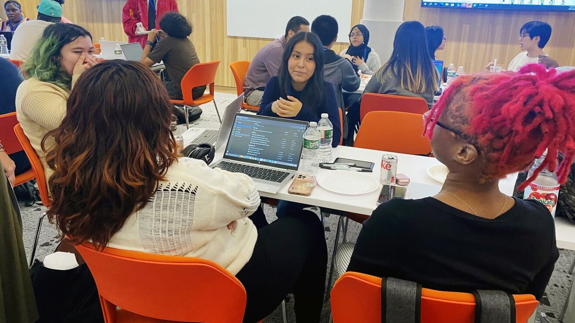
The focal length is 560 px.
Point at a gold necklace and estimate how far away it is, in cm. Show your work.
Pixel: (472, 208)
Opposite edges: (439, 192), (504, 209)
Apparent span = √((504 − 439)² + (209 − 192)²) = 67 px
Real span ≈ 15.0 cm
Distance = focal length × real span ÷ apparent span = 560 × 15.0 ÷ 67 = 125.4 cm
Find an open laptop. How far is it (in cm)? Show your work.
Pixel: (264, 150)
Opposite edges: (214, 163), (303, 145)
Apparent span = √((303 − 214)² + (163 − 145)²) = 91 px
Real span ≈ 31.1 cm
Distance = focal length × real span ÷ apparent span = 560 × 31.1 ÷ 91 = 191.4 cm
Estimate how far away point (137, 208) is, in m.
1.319
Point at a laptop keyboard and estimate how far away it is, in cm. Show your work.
Pixel: (254, 171)
Opposite edges: (216, 164), (286, 177)
Apparent span = √((286 − 216)² + (177 − 164)²) = 71 px
Real span ≈ 23.7 cm
Distance = focal length × real span ÷ apparent span = 560 × 23.7 ÷ 71 = 186.9 cm
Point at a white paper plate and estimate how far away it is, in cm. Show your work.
Pixel: (346, 182)
Opposite edges: (316, 178), (379, 185)
Apparent span = √((379 − 316)² + (185 − 178)²) = 63 px
Real span ≈ 20.6 cm
Distance = focal length × real span ÷ apparent span = 560 × 20.6 ÷ 63 = 183.1 cm
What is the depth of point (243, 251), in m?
1.504
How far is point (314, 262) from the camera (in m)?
1.734
